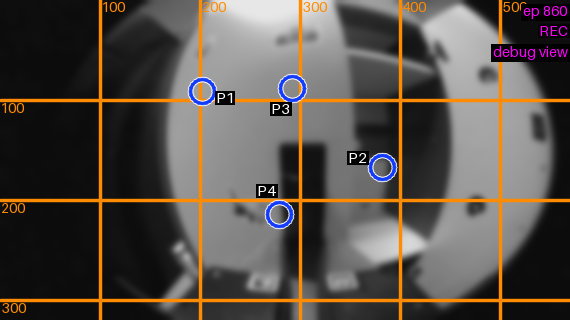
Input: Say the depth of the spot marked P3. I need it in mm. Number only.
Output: 129
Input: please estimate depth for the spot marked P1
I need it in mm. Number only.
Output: 153
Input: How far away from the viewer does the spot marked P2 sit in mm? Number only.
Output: 172
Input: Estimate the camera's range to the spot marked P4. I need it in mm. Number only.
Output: 147
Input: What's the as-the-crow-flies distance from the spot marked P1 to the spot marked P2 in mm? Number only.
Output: 227
